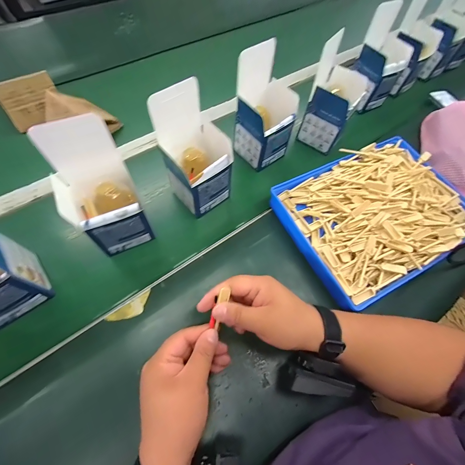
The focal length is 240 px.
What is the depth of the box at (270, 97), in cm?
44.0
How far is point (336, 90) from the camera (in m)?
0.431
